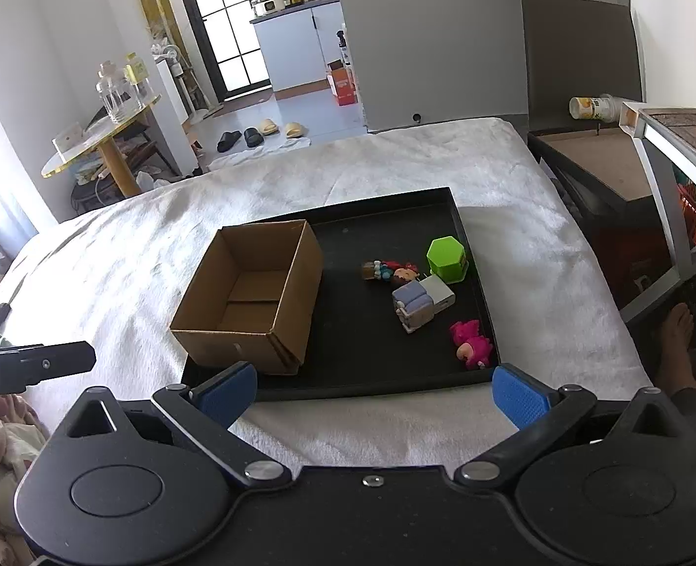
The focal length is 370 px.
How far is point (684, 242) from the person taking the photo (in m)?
0.464

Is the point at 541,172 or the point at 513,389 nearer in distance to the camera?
the point at 513,389

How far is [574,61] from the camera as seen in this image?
0.720 m

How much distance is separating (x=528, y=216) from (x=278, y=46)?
9.081 feet

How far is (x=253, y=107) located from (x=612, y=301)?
3.135 metres

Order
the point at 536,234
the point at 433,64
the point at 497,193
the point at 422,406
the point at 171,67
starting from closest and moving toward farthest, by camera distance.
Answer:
the point at 422,406 → the point at 536,234 → the point at 497,193 → the point at 433,64 → the point at 171,67

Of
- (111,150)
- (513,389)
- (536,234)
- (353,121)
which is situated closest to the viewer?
(513,389)

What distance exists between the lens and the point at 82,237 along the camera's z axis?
97.4cm

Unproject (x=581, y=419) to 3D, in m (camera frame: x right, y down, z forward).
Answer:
(0.054, 0.033, 0.069)

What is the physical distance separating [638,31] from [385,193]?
0.940 metres

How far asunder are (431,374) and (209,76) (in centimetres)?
367.3

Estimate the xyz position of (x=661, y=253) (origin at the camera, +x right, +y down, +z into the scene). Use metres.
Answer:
(0.743, -0.067, 0.633)

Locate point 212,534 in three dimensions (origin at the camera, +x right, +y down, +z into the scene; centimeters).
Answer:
(-2.0, 3.6, 4.2)

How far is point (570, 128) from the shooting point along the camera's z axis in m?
0.752

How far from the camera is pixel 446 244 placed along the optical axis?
0.487 m

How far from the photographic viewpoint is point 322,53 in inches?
99.03

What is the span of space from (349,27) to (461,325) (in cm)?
158.0

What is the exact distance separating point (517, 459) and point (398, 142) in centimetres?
86.5

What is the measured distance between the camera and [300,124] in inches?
89.95

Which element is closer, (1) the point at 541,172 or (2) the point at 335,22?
(1) the point at 541,172

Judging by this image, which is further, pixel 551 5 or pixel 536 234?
pixel 551 5

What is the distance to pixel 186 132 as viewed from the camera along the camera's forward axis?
9.142 ft

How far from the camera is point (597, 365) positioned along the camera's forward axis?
358mm
